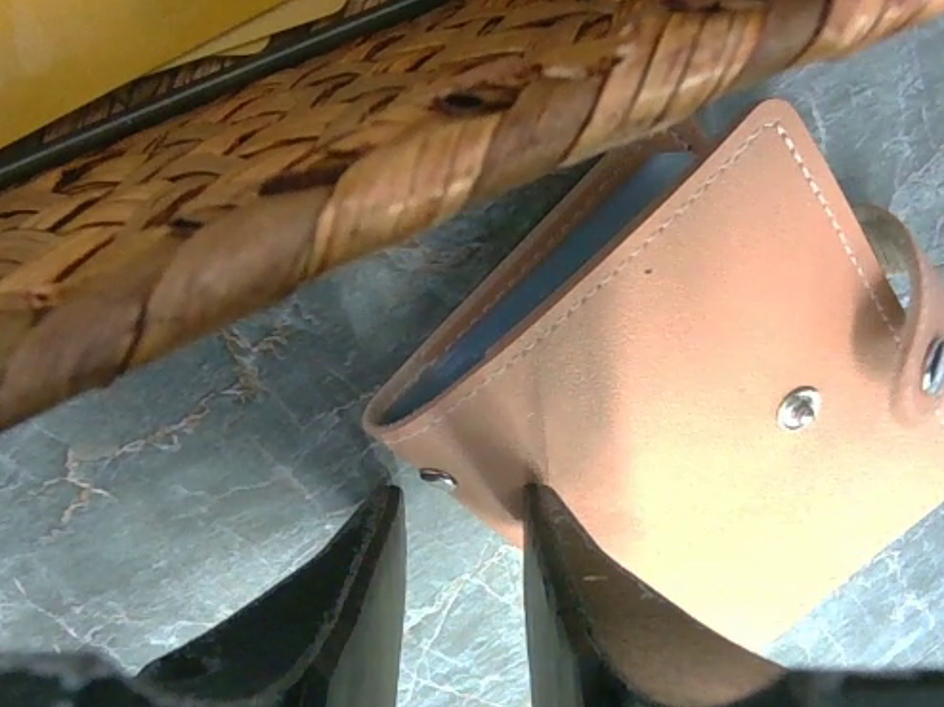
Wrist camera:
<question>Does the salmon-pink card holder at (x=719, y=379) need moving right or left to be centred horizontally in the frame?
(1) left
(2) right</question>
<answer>(1)</answer>
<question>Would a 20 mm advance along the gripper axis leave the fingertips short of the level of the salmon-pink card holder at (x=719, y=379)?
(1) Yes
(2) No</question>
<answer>(2)</answer>
